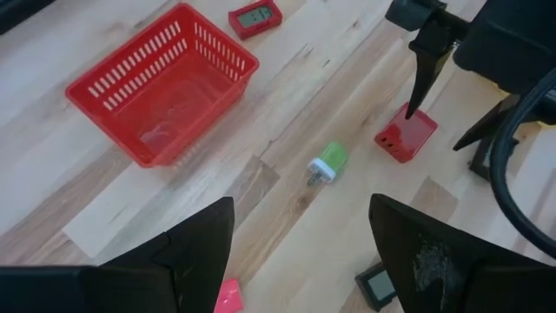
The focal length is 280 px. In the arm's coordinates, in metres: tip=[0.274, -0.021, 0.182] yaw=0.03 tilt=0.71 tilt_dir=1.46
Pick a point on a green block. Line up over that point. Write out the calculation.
Green block: pixel (331, 161)
Going straight down, the gripper lands at: (267, 242)
Gap right in the image ≈ 0.062 m
Gap up in the image ≈ 0.080 m
Image right, in the arm's axes = (cos(yaw), sin(yaw)) = (cos(0.03), sin(0.03)) = (1.000, 0.030)
Image up, in the arm's axes = (-sin(yaw), cos(yaw)) = (-0.030, 1.000)
Move = gap right × image right + gap up × image up = 0.062 × (1.000, 0.030) + 0.080 × (-0.030, 1.000) = (0.060, 0.082) m
Goal = tip + move = (0.274, -0.021) + (0.060, 0.082) = (0.334, 0.061) m
Distance to move = √(0.060² + 0.082²) = 0.102 m
Lined up before moving (within 0.02 m)? 0.102 ≥ 0.02, so no
